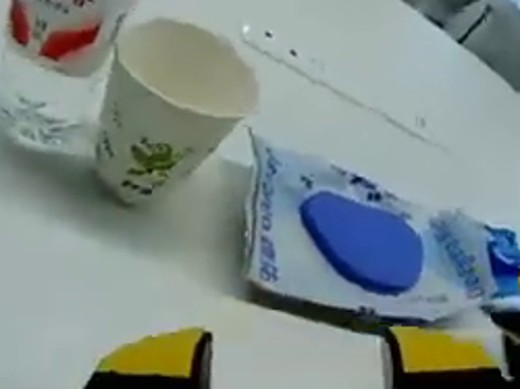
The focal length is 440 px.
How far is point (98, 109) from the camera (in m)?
0.253
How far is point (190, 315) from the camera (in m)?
0.200
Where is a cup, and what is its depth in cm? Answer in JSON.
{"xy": [190, 113], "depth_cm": 17.7}
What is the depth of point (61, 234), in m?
0.186
